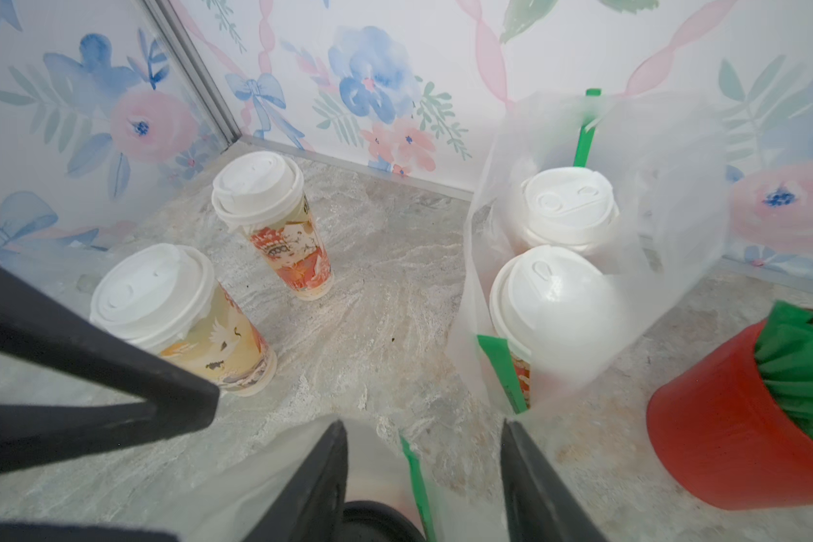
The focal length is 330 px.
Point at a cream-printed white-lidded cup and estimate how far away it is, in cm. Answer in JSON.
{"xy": [259, 198], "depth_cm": 31.1}
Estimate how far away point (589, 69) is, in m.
0.380
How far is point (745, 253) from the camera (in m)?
0.448
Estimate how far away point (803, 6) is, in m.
0.282
